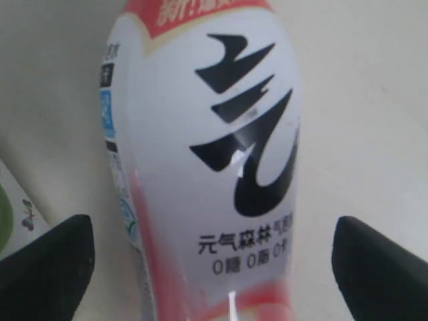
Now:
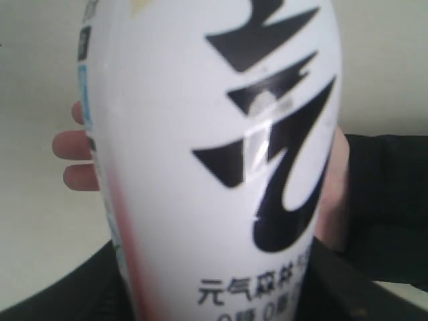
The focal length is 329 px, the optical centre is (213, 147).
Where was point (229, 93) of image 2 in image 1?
moved
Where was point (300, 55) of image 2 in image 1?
moved
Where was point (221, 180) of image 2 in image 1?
moved
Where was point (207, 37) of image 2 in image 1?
moved
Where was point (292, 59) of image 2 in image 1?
moved
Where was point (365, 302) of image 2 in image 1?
on the gripper
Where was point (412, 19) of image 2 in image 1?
out of view
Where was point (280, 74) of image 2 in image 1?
moved
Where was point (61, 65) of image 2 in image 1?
out of view
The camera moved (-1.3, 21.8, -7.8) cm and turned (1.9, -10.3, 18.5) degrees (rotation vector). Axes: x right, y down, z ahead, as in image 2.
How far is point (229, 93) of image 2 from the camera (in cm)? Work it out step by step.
In image 1: it moved, so can't triangulate
Estimated depth: about 6.5 cm
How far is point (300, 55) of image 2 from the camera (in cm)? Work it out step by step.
In image 1: it moved, so can't triangulate
Estimated depth: about 6.8 cm
